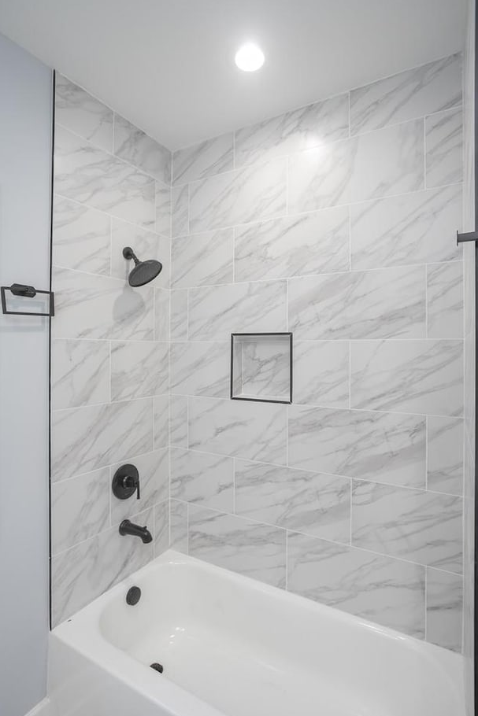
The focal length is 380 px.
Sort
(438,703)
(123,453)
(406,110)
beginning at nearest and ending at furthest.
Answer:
(438,703), (406,110), (123,453)

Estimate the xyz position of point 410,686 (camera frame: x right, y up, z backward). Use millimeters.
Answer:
(642, -1232, -1414)

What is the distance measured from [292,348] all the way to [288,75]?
1.13m

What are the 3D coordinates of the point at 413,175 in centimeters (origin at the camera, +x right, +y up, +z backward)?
(69, 72, -151)

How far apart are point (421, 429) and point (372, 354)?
0.35 m

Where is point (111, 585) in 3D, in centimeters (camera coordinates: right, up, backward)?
(-60, -107, -177)

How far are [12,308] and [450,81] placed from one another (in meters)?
1.84

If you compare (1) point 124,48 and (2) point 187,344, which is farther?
(2) point 187,344

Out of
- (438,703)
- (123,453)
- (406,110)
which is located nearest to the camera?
(438,703)

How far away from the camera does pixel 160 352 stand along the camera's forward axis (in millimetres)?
2066

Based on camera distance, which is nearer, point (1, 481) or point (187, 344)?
point (1, 481)

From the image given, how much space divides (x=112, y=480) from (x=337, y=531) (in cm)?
104

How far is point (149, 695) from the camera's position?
122cm

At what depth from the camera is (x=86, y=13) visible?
4.27ft

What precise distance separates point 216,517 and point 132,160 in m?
1.85

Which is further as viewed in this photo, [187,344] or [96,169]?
[187,344]

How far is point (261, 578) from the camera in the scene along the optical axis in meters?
1.83

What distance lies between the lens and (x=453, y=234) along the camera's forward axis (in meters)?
1.44

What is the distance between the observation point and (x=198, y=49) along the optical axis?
144cm

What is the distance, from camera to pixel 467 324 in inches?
48.5

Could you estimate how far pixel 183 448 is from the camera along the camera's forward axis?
2071mm

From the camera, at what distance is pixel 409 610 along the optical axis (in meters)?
1.50

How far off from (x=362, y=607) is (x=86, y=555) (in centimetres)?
120
